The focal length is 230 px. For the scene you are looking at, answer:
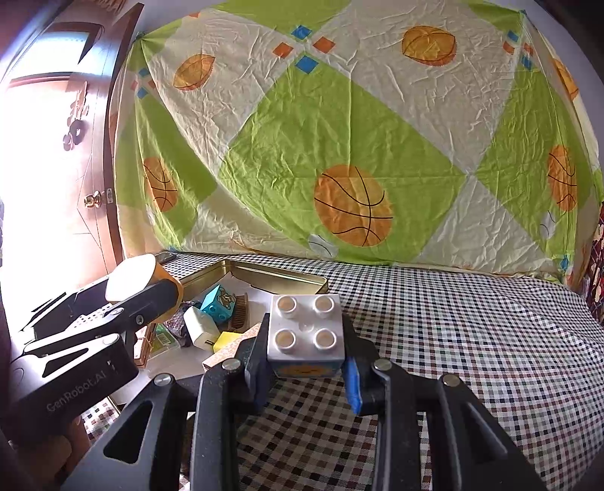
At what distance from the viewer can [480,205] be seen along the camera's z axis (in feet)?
1.174

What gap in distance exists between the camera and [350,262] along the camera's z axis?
19.68 inches

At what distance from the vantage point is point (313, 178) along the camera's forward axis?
17.15 inches

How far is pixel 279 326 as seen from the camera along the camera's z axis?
0.313 ft

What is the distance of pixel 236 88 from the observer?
400 mm

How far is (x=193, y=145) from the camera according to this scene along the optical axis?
1.570 ft

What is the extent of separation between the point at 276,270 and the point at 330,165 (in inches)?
8.91

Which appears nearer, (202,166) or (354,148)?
(354,148)

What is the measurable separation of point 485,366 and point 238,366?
27.2cm

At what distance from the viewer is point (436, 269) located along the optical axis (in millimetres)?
437

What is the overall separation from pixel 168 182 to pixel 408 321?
637 millimetres

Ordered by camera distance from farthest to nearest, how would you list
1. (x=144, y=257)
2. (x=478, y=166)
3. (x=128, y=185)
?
(x=128, y=185)
(x=478, y=166)
(x=144, y=257)

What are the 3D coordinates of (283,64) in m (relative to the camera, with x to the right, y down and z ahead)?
(-0.045, -0.414, 0.362)

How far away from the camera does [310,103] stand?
0.383 metres

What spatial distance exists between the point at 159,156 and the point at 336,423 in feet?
2.276

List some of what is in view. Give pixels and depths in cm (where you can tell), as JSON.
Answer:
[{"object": "white plug", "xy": [199, 326], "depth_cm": 22.1}, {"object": "white brick", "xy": [305, 332], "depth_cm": 9.3}, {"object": "checked cloth", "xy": [471, 321], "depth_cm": 26.9}, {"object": "small yellow cube", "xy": [226, 338]}, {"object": "teal block", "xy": [221, 302], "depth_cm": 27.6}]

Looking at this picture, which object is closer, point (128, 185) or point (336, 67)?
point (336, 67)

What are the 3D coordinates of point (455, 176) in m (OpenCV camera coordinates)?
(0.289, -0.161, 0.358)
